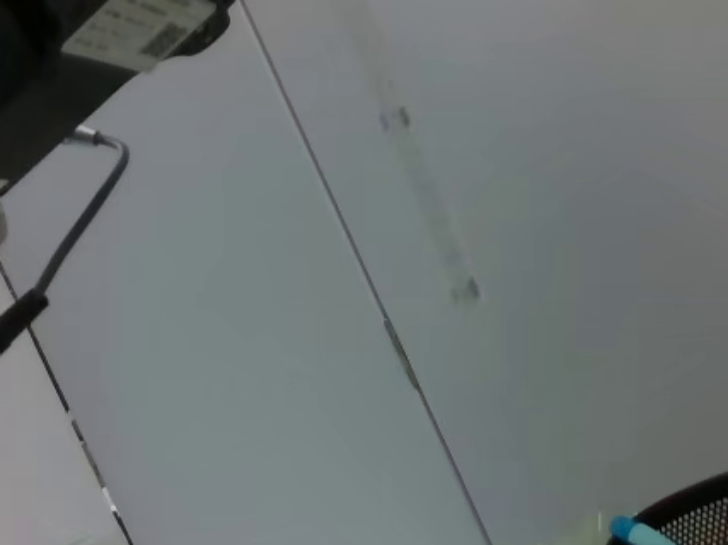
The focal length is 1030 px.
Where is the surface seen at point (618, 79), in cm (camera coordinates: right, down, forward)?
(12.4, -9.4, 50.5)

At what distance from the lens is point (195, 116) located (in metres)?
0.712

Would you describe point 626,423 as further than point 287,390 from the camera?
No

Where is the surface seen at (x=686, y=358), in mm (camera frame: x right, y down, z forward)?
(166, 44, 521)

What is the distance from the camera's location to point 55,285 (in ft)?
2.903

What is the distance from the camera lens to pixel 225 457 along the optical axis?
79.9 cm

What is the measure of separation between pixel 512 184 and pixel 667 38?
0.379 feet

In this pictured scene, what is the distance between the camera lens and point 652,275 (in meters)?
0.520

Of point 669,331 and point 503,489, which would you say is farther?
point 503,489

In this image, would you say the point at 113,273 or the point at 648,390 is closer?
the point at 648,390

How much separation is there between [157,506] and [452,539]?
0.319 m

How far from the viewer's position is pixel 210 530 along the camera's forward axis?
84.1 centimetres

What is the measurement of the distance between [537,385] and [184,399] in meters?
0.331

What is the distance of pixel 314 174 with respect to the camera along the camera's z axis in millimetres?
655

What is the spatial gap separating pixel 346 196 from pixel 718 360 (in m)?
0.247

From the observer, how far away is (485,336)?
1.971 ft

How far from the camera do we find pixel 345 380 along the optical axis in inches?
27.10
